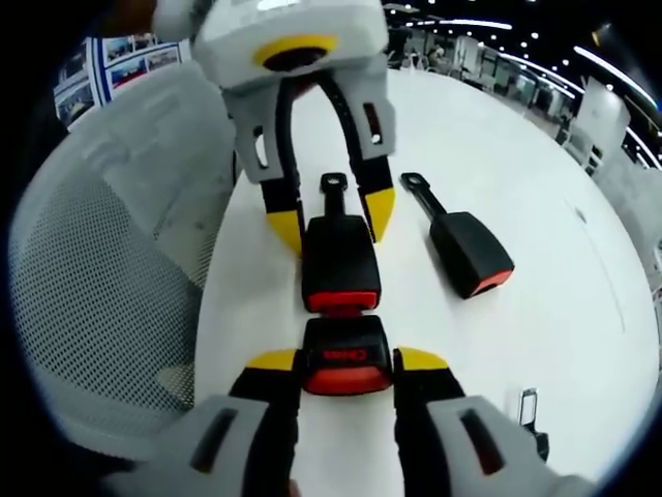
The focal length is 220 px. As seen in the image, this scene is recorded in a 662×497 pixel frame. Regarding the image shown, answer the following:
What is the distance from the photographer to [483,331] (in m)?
0.136

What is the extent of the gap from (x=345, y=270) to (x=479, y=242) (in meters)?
0.109

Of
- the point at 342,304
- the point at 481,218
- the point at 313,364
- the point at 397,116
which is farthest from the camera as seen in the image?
the point at 397,116

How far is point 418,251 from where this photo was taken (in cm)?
18.0

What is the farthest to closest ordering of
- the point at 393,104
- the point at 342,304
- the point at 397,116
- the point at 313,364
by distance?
the point at 393,104 > the point at 397,116 > the point at 342,304 > the point at 313,364

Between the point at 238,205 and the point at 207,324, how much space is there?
12.9 cm

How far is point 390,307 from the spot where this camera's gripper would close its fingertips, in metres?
0.050

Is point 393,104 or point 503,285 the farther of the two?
point 393,104

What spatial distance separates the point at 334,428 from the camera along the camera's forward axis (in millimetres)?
105

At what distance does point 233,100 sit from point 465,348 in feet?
0.719

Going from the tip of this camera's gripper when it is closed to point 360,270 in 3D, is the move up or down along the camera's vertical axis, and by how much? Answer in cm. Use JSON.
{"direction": "up", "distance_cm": 5.2}

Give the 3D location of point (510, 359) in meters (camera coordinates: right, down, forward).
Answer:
(0.138, 0.084, 0.119)

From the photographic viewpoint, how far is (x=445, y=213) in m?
0.173

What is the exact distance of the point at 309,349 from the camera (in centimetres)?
11.0

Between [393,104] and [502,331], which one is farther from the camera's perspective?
[393,104]

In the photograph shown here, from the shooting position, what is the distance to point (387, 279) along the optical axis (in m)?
0.165

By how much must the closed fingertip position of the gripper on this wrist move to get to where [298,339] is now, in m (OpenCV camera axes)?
(-0.030, -0.005, 0.014)

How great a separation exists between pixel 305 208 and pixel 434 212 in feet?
0.409

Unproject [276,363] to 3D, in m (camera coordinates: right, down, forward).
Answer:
(-0.027, 0.048, 0.086)

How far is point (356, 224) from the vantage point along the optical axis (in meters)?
0.162

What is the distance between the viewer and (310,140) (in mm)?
299

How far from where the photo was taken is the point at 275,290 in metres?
0.160

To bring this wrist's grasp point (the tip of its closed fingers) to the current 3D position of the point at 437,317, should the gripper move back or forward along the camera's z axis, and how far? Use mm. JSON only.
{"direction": "forward", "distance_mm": 20}

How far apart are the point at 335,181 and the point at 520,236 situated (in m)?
0.226

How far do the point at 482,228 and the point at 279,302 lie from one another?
0.175 m

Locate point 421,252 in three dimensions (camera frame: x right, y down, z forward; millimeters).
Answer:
(72, -2, 179)

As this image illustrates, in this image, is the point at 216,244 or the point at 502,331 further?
the point at 216,244
